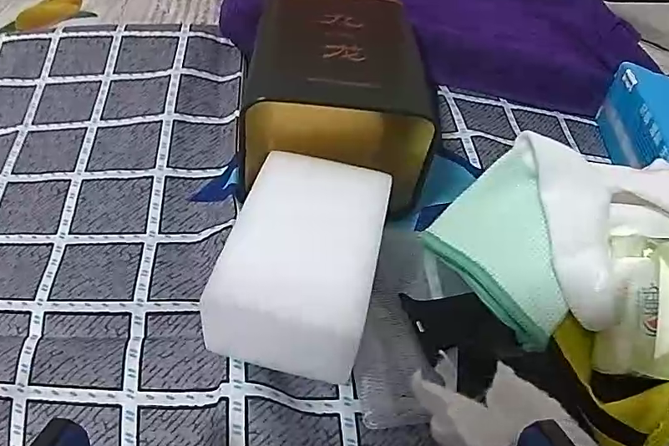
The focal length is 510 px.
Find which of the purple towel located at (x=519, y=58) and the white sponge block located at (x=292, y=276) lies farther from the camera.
The purple towel.
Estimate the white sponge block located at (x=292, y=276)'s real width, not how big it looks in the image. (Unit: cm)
About 5 cm.
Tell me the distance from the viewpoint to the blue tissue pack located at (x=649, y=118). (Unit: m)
About 0.24 m.
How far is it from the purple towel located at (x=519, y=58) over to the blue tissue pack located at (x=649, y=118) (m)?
About 0.09 m.
